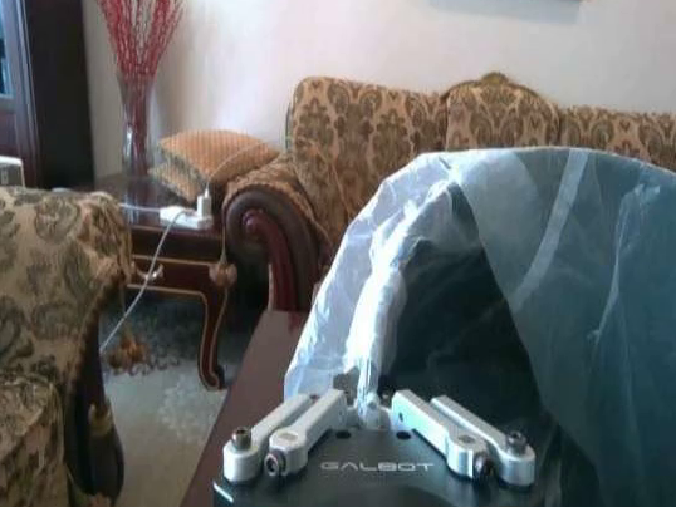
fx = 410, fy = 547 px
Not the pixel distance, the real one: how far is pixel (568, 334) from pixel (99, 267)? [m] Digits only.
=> 0.95
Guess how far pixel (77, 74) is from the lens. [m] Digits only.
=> 2.08
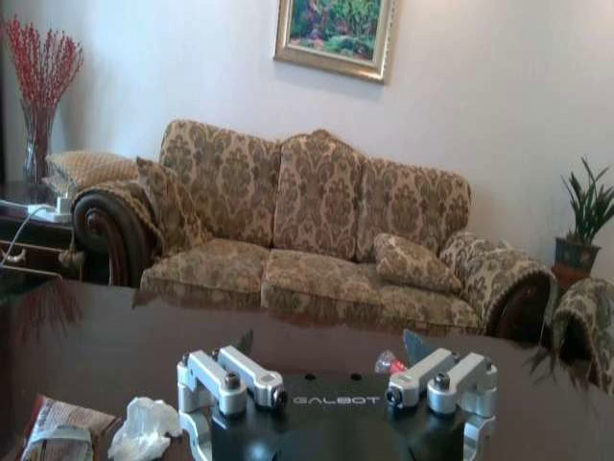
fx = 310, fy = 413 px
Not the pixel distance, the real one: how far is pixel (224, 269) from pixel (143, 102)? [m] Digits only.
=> 1.31
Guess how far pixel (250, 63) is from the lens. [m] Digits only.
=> 2.18
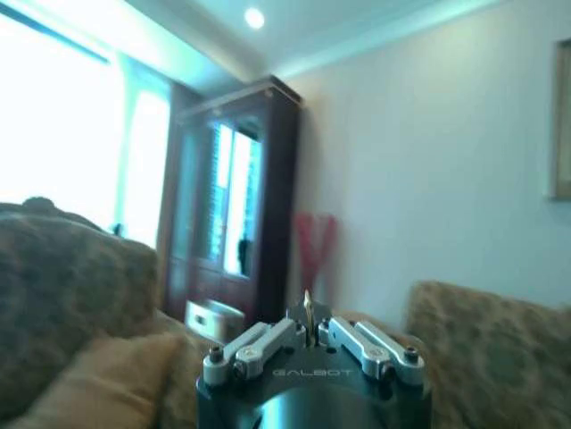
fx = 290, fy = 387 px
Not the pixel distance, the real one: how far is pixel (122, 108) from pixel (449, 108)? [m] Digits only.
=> 3.20
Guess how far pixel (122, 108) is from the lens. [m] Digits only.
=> 3.20
